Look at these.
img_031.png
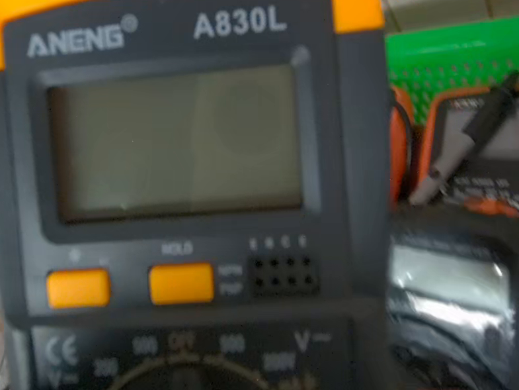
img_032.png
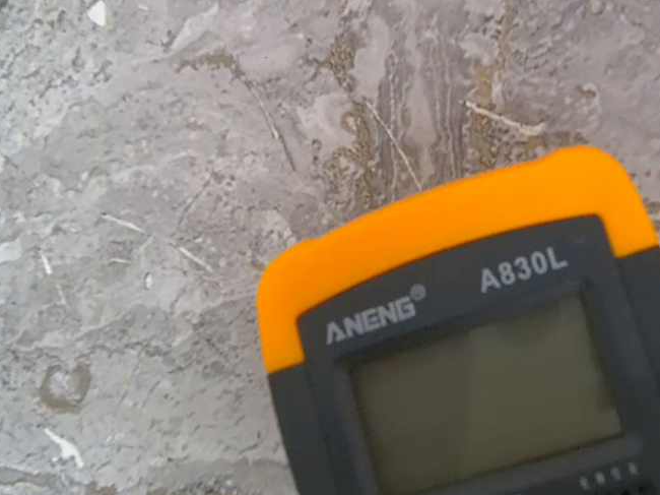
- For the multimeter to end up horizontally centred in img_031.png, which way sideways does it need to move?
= right
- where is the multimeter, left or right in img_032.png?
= right
